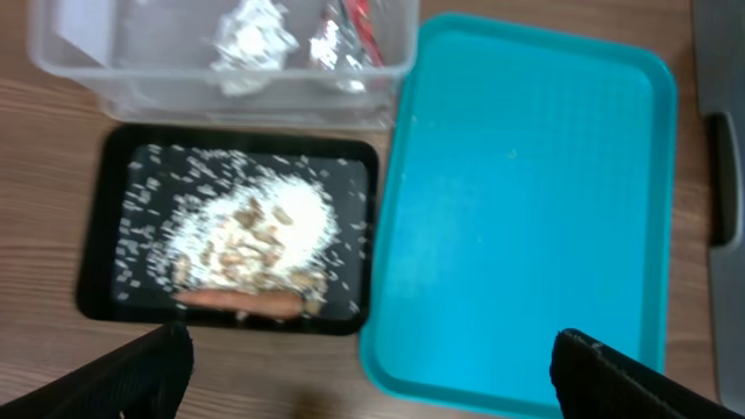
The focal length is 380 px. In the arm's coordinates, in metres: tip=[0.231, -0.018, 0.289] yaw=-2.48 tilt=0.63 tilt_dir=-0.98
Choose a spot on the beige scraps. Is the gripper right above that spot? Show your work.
Beige scraps: pixel (262, 227)
Going straight down, the gripper lands at: (356, 293)
Offset right in the picture: about -0.096 m
Offset up in the picture: about 0.065 m
Picture right, in the arm's axes = (cos(yaw), sin(yaw)) = (cos(-2.48), sin(-2.48)) = (-0.789, -0.614)
Picture up, in the arm's axes = (-sin(yaw), cos(yaw)) = (0.614, -0.789)
Move = offset right * picture right + offset up * picture up = -0.096 * (-0.789, -0.614) + 0.065 * (0.614, -0.789) = (0.116, 0.008) m
Goal = tip + move = (0.231, -0.018) + (0.116, 0.008) = (0.347, -0.010) m
Distance to move = sqrt(0.116^2 + 0.008^2) = 0.116 m
Lined up (within 0.02 m)? 0.116 >= 0.02, so no
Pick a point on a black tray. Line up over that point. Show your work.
Black tray: pixel (100, 251)
Going straight down, the gripper lands at: (356, 293)
Offset right in the picture: about -0.249 m
Offset up in the picture: about 0.037 m
Picture right, in the arm's axes = (cos(yaw), sin(yaw)) = (cos(-2.48), sin(-2.48)) = (-0.789, -0.614)
Picture up, in the arm's axes = (-sin(yaw), cos(yaw)) = (0.614, -0.789)
Move = offset right * picture right + offset up * picture up = -0.249 * (-0.789, -0.614) + 0.037 * (0.614, -0.789) = (0.219, 0.124) m
Goal = tip + move = (0.231, -0.018) + (0.219, 0.124) = (0.450, 0.106) m
Distance to move = sqrt(0.219^2 + 0.124^2) = 0.252 m
Already lined up (within 0.02 m)? 0.252 >= 0.02, so no
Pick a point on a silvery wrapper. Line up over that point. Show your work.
Silvery wrapper: pixel (252, 28)
Going straight down, the gripper lands at: (356, 293)
Offset right in the picture: about -0.112 m
Offset up in the picture: about 0.262 m
Picture right, in the arm's axes = (cos(yaw), sin(yaw)) = (cos(-2.48), sin(-2.48)) = (-0.789, -0.614)
Picture up, in the arm's axes = (-sin(yaw), cos(yaw)) = (0.614, -0.789)
Move = offset right * picture right + offset up * picture up = -0.112 * (-0.789, -0.614) + 0.262 * (0.614, -0.789) = (0.249, -0.138) m
Goal = tip + move = (0.231, -0.018) + (0.249, -0.138) = (0.480, -0.156) m
Distance to move = sqrt(0.249^2 + (-0.138)^2) = 0.285 m
Already lined up (within 0.02 m)? 0.285 >= 0.02, so no
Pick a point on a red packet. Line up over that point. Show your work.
Red packet: pixel (366, 33)
Going straight down, the gripper lands at: (356, 293)
Offset right in the picture: about 0.004 m
Offset up in the picture: about 0.273 m
Picture right, in the arm's axes = (cos(yaw), sin(yaw)) = (cos(-2.48), sin(-2.48)) = (-0.789, -0.614)
Picture up, in the arm's axes = (-sin(yaw), cos(yaw)) = (0.614, -0.789)
Move = offset right * picture right + offset up * picture up = 0.004 * (-0.789, -0.614) + 0.273 * (0.614, -0.789) = (0.164, -0.218) m
Goal = tip + move = (0.231, -0.018) + (0.164, -0.218) = (0.395, -0.236) m
Distance to move = sqrt(0.164^2 + (-0.218)^2) = 0.273 m
Already lined up (within 0.02 m)? 0.273 >= 0.02, so no
